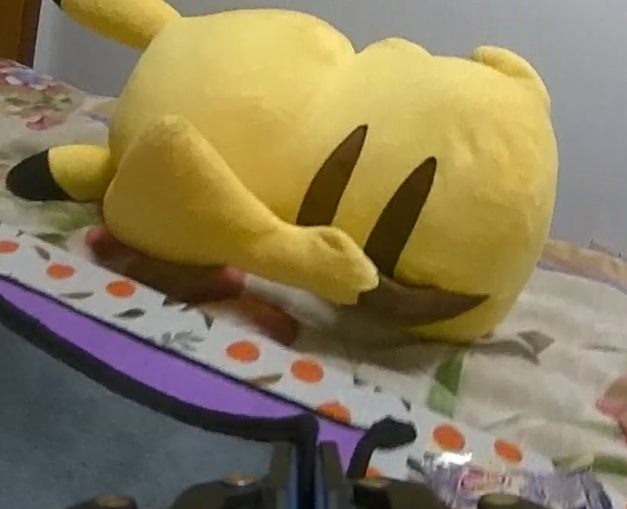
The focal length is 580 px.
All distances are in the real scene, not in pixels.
dist the spot at pixel (357,336) to the spot at pixel (109,49)? Roughly is fine.

roughly 1577 mm

Which of these is closer to the viewer: the spot at pixel (187,108) or the spot at pixel (109,49)?

the spot at pixel (187,108)

How long would a straight line from the spot at pixel (513,372) to the spot at pixel (560,259) be? Roughly is fine.

roughly 292 mm

Is the spot at pixel (513,372) less than 300 mm from the camera?

no

So how far away from us is the spot at pixel (357,336) in this picture? Roughly is fine.

roughly 464 mm

